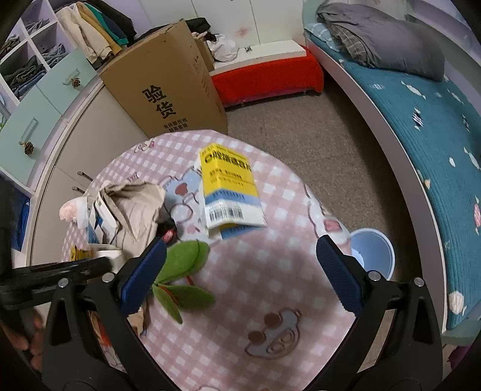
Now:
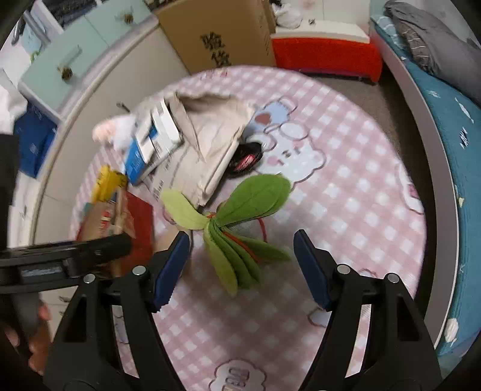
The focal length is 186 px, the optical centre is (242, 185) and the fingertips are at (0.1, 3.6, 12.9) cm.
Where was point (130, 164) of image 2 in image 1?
[91, 242]
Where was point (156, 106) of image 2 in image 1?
[96, 198]
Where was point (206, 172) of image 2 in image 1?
[139, 249]
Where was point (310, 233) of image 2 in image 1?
[228, 286]
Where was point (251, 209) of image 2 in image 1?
[176, 268]
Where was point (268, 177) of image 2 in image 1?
[186, 243]
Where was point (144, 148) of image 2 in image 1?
[96, 232]
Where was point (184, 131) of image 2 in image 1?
[118, 219]
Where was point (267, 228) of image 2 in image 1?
[195, 284]
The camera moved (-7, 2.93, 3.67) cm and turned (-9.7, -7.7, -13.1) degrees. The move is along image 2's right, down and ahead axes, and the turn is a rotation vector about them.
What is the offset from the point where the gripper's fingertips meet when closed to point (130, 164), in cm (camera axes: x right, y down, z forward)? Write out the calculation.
Match in image 1: (91, 242)
Lens distortion: too large to triangulate
Estimated depth: about 21.5 cm
Right of the camera: about -15.0 cm
Down from the camera: about -2.8 cm
From the fingertips = (right, down, depth) - fingertips = (-15.0, -2.8, 21.5) - (0.1, 3.6, 12.9) = (-15.1, -6.4, 8.6) cm
Would the fingertips close on that exact spot? no
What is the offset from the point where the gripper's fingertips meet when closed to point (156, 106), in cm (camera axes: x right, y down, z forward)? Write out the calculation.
Match in image 1: (96, 198)
Lens distortion: too large to triangulate
Estimated depth: about 18.1 cm
Right of the camera: about -9.7 cm
Down from the camera: about -9.0 cm
From the fingertips = (right, down, depth) - fingertips = (-9.7, -9.0, 18.1) - (0.1, 3.6, 12.9) = (-9.8, -12.6, 5.2) cm
Would the fingertips close on that exact spot? no
